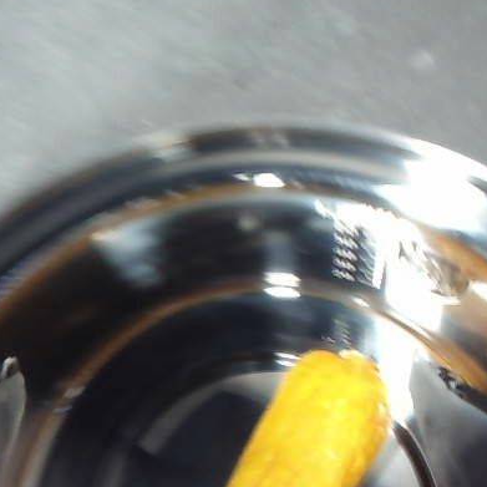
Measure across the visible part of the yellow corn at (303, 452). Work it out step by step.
True span ≈ 3.8 cm
Endpoints: (257, 426), (359, 483)
Span in the image = sqrt((359 - 257)^2 + (483 - 426)^2) = 117 px
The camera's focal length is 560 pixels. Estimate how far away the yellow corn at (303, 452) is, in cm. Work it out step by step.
Distance from the camera = focal length * true span / span in the image = 560 * 3.8 / 117 = 18.2 cm
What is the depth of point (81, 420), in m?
0.215
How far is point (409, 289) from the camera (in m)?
0.190
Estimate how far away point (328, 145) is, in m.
0.175
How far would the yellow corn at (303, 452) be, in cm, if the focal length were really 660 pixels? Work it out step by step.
Distance from the camera = focal length * true span / span in the image = 660 * 3.8 / 117 = 21.4 cm
